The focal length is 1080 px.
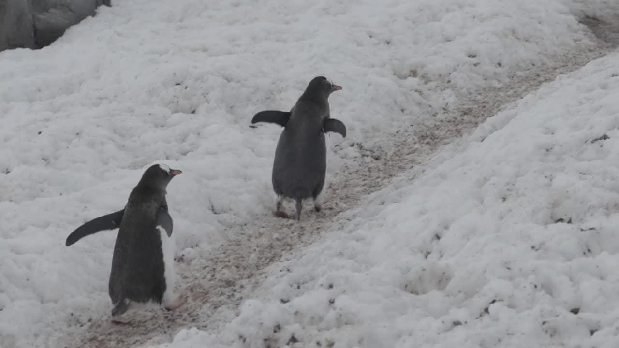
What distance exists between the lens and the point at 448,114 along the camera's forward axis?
1541 cm

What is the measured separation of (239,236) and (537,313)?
18.4ft

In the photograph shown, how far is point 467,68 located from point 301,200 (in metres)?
6.07

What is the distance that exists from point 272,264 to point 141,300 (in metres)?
1.61

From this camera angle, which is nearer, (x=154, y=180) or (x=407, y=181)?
(x=154, y=180)

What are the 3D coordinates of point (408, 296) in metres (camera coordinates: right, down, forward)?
(0.69, 0.85, 7.55)

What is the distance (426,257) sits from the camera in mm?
8484

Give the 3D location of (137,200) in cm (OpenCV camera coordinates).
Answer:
(-153, 23, 962)

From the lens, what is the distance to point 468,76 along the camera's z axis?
16.8 metres

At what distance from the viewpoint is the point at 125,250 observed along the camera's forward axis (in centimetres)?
913

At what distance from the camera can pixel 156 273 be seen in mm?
9164

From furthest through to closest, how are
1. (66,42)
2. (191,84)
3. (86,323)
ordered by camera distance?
(66,42) → (191,84) → (86,323)

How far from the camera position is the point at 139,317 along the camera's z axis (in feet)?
30.8

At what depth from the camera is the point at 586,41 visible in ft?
60.3

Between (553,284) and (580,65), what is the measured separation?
415 inches

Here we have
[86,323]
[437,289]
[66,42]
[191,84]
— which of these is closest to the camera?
[437,289]

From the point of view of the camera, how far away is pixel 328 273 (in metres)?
8.62

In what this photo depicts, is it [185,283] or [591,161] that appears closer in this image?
[591,161]

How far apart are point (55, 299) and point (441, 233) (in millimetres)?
3405

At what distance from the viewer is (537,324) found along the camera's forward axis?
6145 millimetres

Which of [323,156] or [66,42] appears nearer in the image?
[323,156]

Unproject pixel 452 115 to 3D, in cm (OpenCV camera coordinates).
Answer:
(202, -83, 1531)

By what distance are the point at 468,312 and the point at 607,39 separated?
1281 cm
